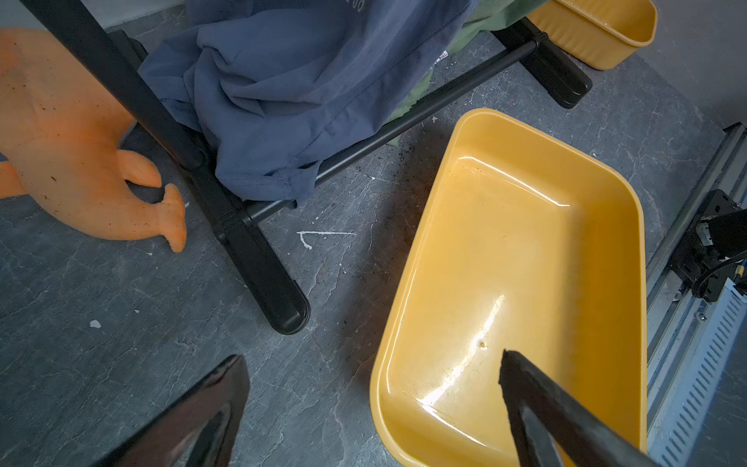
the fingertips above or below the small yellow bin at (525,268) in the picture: below
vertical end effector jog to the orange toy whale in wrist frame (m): 0.060 up
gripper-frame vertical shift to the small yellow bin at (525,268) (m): 0.112 down
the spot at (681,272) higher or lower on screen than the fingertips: higher
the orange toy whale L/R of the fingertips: left
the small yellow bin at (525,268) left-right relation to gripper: right
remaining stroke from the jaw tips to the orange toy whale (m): 0.179
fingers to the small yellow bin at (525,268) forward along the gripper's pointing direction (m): 0.213
